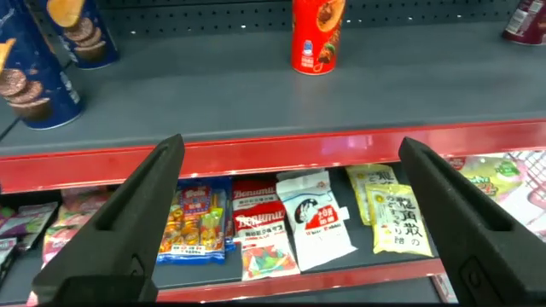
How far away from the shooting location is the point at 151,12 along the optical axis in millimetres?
492

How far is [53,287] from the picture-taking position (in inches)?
2.41

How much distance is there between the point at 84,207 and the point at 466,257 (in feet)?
2.73

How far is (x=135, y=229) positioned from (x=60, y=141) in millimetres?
306

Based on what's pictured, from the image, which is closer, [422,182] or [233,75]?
[422,182]

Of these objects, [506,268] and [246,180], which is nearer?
[506,268]

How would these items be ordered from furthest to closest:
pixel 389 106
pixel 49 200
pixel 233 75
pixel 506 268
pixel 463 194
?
pixel 49 200 → pixel 233 75 → pixel 389 106 → pixel 463 194 → pixel 506 268

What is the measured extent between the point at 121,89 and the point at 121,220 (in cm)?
37.0

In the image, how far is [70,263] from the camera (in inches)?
2.62

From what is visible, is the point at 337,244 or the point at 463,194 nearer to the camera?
the point at 463,194

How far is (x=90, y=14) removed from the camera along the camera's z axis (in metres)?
0.39

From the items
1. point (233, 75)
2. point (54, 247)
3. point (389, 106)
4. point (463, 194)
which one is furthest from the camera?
point (54, 247)

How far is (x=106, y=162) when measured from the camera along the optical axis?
306 millimetres

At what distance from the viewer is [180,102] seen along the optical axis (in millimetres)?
365

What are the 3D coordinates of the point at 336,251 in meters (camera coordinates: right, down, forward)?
(0.146, 0.215, 0.640)

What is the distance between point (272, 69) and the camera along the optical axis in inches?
16.69

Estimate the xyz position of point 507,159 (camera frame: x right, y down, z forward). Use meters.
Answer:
(0.504, 0.003, 0.598)

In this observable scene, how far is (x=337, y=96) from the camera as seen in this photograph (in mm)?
367

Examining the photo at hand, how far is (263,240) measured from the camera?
0.64m

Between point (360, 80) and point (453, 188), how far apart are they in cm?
33.0

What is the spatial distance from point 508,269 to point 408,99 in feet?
1.09

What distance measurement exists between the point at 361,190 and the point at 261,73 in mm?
472

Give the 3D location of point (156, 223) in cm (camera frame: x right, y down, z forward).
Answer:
(-4.0, 2.3, 9.7)
